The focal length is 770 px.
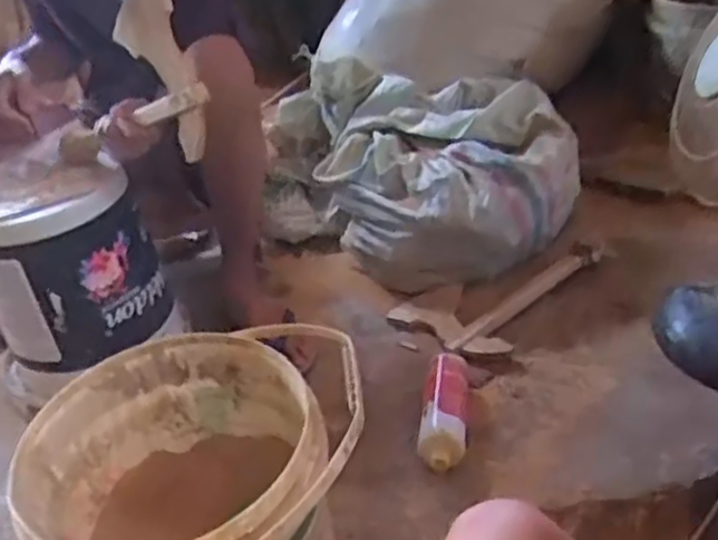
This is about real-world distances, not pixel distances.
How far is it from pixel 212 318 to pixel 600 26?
1.062 meters

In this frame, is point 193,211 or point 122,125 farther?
point 193,211

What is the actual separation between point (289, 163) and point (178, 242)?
0.989ft

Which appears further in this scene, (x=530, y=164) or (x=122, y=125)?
(x=530, y=164)

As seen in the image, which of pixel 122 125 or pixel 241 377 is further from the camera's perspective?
pixel 122 125

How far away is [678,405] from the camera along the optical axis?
4.038 ft

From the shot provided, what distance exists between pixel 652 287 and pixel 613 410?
0.455 metres

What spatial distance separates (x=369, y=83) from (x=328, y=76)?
0.084 meters

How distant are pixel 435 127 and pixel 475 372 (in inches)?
19.95

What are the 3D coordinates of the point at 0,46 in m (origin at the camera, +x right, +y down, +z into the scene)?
(-0.928, -0.579, 1.992)

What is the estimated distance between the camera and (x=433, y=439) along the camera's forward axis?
1.064 meters

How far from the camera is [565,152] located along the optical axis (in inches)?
55.27

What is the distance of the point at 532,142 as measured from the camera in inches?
54.86

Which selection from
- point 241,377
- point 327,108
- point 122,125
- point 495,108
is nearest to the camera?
point 241,377

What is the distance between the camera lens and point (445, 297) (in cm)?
139.6

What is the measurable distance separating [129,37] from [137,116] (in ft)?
0.352

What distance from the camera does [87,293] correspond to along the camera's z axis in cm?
118.7

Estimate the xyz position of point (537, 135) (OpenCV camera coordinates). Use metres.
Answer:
(0.326, -0.244, 1.400)

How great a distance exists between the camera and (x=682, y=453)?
1220mm

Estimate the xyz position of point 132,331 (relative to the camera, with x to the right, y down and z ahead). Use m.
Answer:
(-0.369, 0.101, 1.251)

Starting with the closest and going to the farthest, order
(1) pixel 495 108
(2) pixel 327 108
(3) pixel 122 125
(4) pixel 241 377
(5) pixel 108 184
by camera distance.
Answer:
(4) pixel 241 377 < (3) pixel 122 125 < (5) pixel 108 184 < (1) pixel 495 108 < (2) pixel 327 108

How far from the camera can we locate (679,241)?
160.5 centimetres

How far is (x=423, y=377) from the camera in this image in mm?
1261
